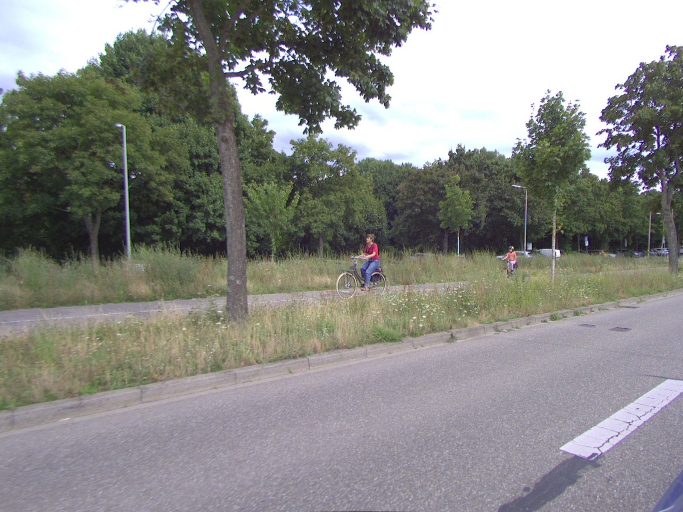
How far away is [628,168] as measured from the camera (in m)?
23.7

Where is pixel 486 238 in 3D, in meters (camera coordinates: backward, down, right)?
(-56.90, -2.36, 19.85)

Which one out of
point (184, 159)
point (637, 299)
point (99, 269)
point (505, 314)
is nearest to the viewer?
point (505, 314)

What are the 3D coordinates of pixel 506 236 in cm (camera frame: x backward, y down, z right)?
(-5409, -242, 2149)

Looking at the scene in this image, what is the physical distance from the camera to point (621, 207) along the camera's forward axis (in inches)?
2628

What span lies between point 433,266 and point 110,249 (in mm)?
22267

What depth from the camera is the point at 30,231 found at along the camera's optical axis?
1014 inches

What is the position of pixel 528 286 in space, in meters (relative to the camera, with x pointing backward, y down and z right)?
(-11.81, 0.84, 5.32)

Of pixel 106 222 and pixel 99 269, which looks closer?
pixel 99 269

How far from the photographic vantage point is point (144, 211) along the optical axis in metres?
25.4

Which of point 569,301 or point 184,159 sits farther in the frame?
point 184,159

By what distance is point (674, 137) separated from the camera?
20511 mm

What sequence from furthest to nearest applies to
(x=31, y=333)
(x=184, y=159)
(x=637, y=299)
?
(x=184, y=159), (x=637, y=299), (x=31, y=333)

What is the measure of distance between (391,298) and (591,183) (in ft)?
188

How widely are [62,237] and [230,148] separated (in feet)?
83.5

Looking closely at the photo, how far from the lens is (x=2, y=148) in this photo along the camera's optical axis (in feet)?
78.5

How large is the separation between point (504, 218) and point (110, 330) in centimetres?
5164

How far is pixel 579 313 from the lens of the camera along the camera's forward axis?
33.7 ft

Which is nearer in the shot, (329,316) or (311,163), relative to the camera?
(329,316)

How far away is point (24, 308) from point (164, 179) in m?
14.4

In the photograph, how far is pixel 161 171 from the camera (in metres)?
22.4

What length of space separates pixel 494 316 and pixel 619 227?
7293 centimetres

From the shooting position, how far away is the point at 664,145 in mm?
23512
